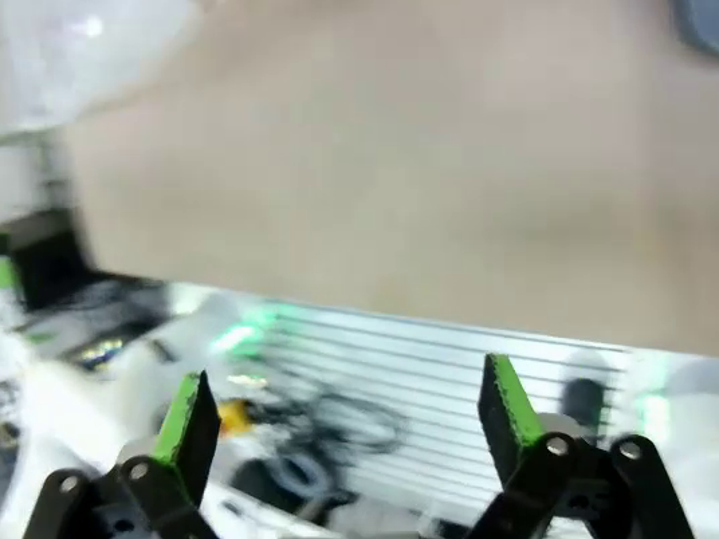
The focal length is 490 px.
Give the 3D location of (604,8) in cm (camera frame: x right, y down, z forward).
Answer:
(21.0, -21.8, 33.4)

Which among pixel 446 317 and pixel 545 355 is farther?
pixel 545 355

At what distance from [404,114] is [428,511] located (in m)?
0.729

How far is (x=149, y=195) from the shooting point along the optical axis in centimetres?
67.5

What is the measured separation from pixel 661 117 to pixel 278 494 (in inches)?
37.63

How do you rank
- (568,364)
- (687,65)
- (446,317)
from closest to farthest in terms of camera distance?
(687,65) → (446,317) → (568,364)

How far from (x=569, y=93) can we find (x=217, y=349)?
2.213 ft

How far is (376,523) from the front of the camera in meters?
0.862

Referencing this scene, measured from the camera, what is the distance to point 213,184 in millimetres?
605

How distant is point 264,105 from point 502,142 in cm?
26.9

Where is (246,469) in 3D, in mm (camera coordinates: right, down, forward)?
(-246, 445, 996)

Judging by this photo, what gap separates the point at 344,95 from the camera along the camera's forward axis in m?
0.476

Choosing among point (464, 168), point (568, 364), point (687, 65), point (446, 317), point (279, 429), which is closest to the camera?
point (687, 65)

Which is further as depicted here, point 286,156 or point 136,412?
point 136,412

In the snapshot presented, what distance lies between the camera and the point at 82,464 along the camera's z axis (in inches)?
24.32

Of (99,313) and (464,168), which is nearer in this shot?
(464,168)

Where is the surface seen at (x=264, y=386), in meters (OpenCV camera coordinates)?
(-0.169, 0.213, 0.852)

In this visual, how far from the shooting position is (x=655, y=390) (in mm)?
541

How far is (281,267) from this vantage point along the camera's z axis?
0.601 metres

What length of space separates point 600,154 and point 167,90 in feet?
1.735

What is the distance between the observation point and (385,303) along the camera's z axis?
0.547m

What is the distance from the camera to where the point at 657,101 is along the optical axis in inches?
13.42

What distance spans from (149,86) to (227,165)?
0.176 m
